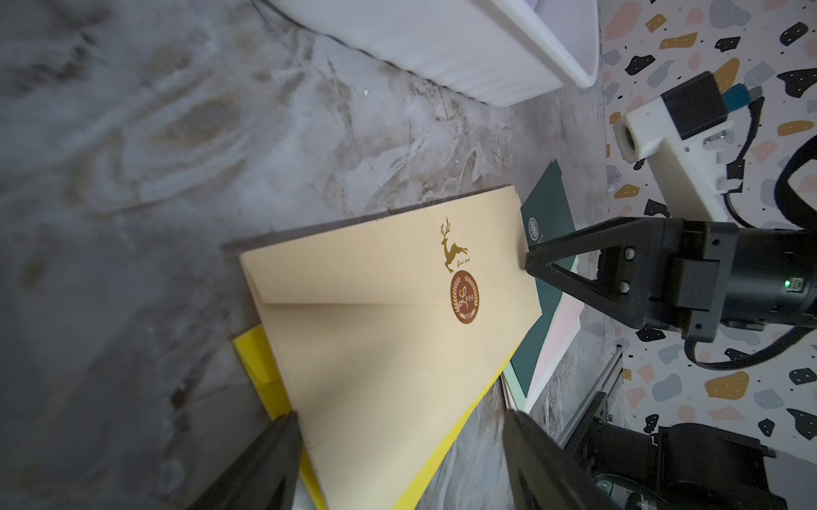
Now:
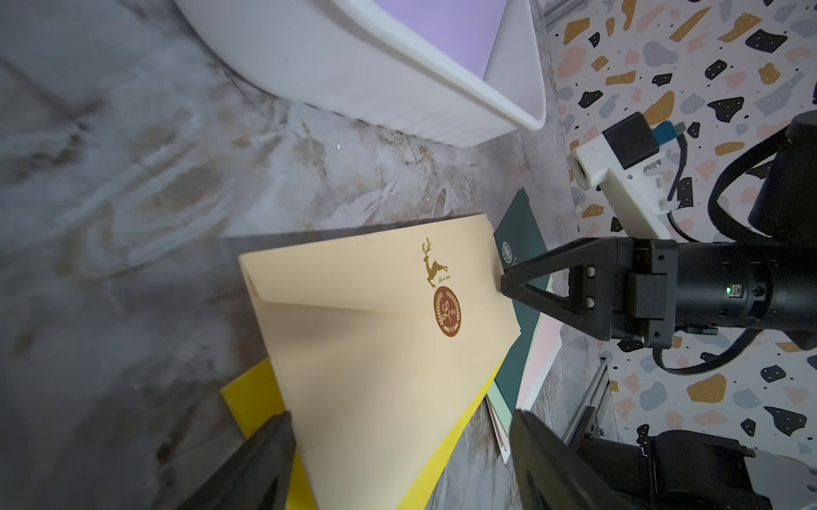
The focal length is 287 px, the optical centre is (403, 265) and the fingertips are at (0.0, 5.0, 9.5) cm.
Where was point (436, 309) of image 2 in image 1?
[452, 296]
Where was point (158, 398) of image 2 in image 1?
[172, 342]
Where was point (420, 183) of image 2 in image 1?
[450, 143]
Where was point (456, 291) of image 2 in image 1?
[475, 275]
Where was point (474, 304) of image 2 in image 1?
[493, 287]
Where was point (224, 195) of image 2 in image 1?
[243, 134]
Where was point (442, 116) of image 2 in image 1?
[482, 63]
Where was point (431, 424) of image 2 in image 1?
[439, 412]
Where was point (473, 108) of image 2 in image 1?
[521, 54]
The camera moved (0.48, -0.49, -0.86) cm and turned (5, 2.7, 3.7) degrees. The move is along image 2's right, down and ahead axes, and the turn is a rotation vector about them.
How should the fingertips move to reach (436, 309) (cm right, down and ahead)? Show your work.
In image 1: (452, 296)
Lens distortion: small
With the camera's turn undone = (452, 296) rotated by (-5, -2.7, -3.7) degrees = (441, 318)
Disparity in y = 318 - 309 = 9 px, too small to triangulate
Estimated depth ≈ 17.5 cm
Right of the camera ≈ 2.0 cm
Down from the camera ≈ 2.5 cm
Offset = (right, down, depth) - fingertips = (2.0, 2.5, 17.5) - (0.0, 5.0, 9.5) = (2.0, -2.5, 8.0) cm
Between the fingers? no
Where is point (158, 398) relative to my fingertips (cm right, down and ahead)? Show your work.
In image 1: (172, 342)
Lens distortion: small
With the camera's turn undone = (172, 342) rotated by (-5, -2.7, -3.7) degrees = (148, 390)
Disparity in x = 148 - 158 = -10 px
Pixels from centre = 148 - 403 = -255 px
Depth = (focal length · move right - pixels from centre · move ahead) / disparity = (287 · 0.48 - (-255) · (-0.86)) / (-10) = (137.76 - 219.3) / (-10) = -81.54 / (-10) = 8.2 cm
Right of the camera ≈ -7.0 cm
Down from the camera ≈ 3.5 cm
Offset = (right, down, depth) - fingertips = (-7.0, 3.5, 8.2) - (0.0, 5.0, 9.5) = (-7.0, -1.5, -1.3) cm
Between the fingers? no
